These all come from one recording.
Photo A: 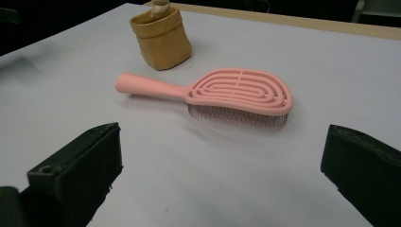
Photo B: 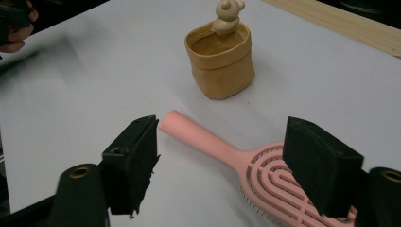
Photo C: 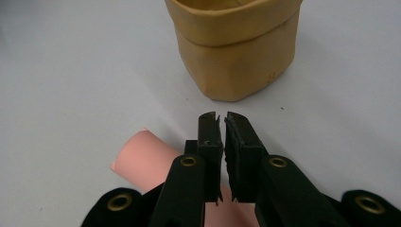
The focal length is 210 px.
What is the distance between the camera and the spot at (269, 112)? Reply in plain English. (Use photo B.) Roughly 25.7 cm from the viewpoint.
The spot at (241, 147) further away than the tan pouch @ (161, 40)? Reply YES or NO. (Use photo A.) NO.
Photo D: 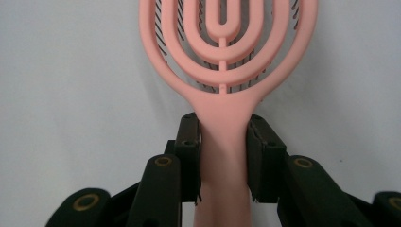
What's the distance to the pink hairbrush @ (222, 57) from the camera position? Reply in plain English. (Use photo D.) Roughly 8.9 cm.
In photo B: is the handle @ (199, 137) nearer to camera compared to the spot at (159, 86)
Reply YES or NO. YES.
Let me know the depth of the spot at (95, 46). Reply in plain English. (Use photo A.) The camera is 46.1 cm from the spot at (95, 46).
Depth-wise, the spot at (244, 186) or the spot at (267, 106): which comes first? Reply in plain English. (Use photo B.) Pretty sure it's the spot at (244, 186).
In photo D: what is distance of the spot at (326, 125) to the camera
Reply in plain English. About 11.8 cm from the camera.
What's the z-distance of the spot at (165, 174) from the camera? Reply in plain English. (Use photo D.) Somewhere near 6.2 cm.
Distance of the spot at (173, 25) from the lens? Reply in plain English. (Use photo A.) 30.3 cm from the camera.
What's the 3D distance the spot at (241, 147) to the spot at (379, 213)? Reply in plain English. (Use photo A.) Roughly 14.1 cm in a straight line.
